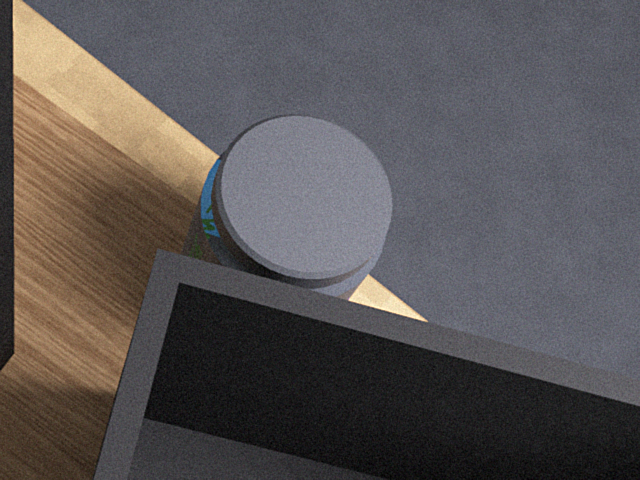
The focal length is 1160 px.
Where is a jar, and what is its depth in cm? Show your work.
Position in the image: (294, 206)
Edges: (208, 174), (389, 224)
Span in pixels = √((389 − 208)² + (224 − 174)²) = 188 px
Physical span ≈ 7.5 cm
Distance = focal length × physical span ÷ span in pixels = 1160 × 7.5 ÷ 188 = 46.3 cm
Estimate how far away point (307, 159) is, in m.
0.456
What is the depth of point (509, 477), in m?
0.486
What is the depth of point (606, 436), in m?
0.415
